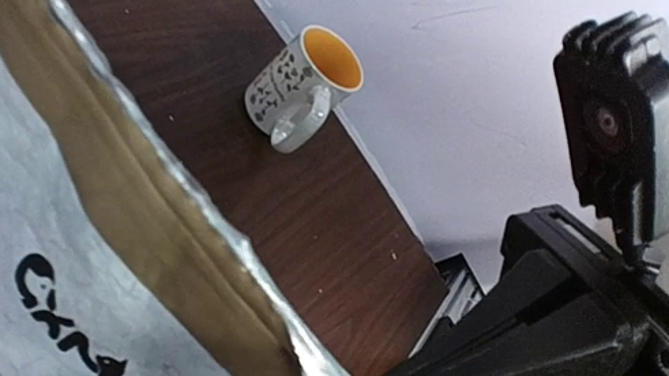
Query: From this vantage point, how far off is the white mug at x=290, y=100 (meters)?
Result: 0.483 m.
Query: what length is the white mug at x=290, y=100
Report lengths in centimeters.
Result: 13.8 cm.
